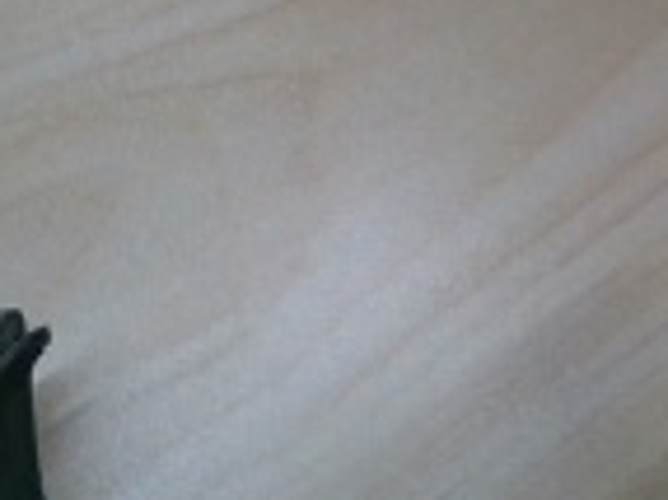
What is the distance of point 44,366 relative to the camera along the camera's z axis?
108 millimetres

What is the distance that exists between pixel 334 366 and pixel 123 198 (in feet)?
0.103

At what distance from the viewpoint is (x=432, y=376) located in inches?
4.48

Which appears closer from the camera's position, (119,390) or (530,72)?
(119,390)

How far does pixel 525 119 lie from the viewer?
130 mm

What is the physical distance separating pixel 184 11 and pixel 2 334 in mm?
59

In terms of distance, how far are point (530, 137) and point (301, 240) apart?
0.033 meters

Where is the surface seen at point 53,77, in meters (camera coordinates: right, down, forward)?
(-0.034, -0.021, 0.123)

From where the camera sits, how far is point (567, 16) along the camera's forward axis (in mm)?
138

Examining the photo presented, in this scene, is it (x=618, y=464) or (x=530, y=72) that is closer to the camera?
(x=618, y=464)

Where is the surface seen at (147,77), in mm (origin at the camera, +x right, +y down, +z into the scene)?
(-23, -21, 125)

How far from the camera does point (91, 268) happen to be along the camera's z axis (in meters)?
0.113

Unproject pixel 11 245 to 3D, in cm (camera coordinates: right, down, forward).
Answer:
(-3.6, 0.0, 11.3)

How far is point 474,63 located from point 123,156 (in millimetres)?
46

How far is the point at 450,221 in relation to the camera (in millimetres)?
122

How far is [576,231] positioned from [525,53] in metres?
0.026

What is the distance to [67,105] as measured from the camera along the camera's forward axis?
12.2cm

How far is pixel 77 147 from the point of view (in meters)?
0.119

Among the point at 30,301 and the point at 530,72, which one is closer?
the point at 30,301

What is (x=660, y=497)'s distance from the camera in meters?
0.111

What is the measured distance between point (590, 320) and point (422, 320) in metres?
0.020
